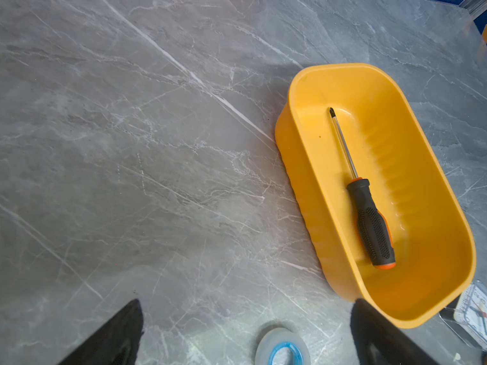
Q: how far from the screwdriver at (369,220) are the gripper tips right now
A: 0.217 m.
